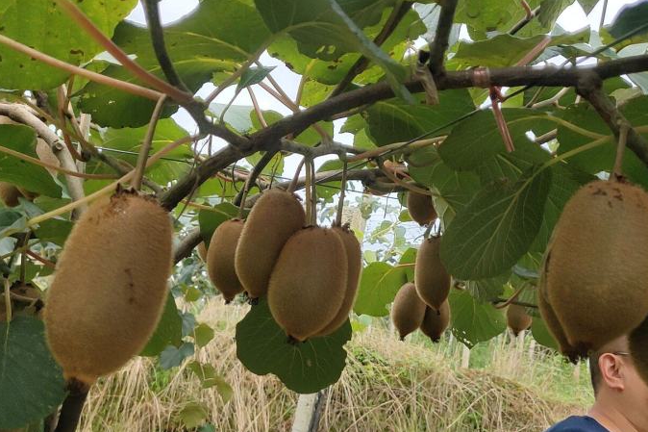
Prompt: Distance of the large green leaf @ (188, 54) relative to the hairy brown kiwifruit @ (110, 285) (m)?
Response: 0.142

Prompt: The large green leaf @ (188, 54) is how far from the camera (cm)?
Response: 47.4

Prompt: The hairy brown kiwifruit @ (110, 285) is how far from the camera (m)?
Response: 0.383

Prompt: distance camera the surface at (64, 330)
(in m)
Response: 0.377

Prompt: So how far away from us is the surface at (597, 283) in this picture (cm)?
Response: 36.3

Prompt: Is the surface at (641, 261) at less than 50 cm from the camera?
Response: Yes.

